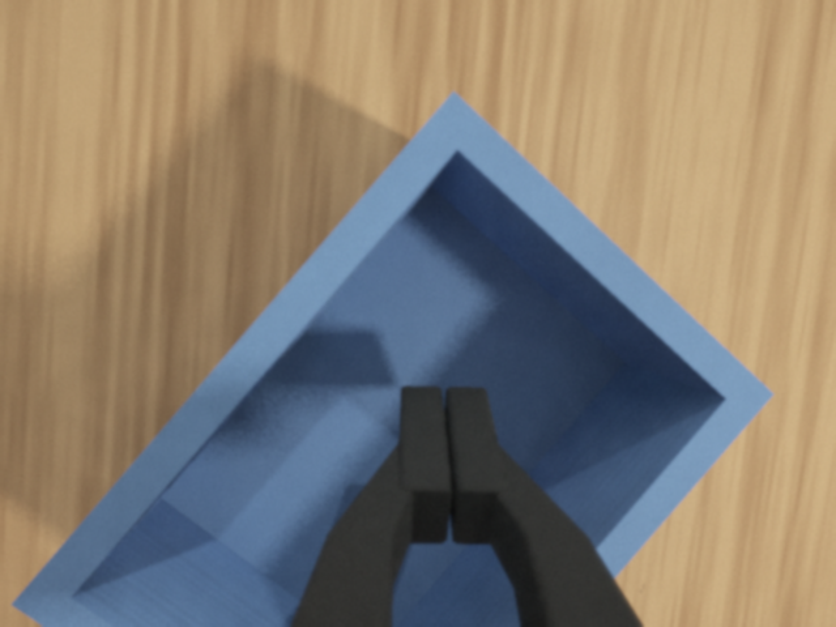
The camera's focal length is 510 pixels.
How far is the point at 34,58 laterally from where the fingertips are? Report lengths in mm.

Left 101 mm.

Which way should the end effector shift to line up with the tray at 329,408, left or right?

Left.

left or right for the point at 807,549

Right.

Does the ray from the fingers go within 50 mm of the point at 438,58?

No.

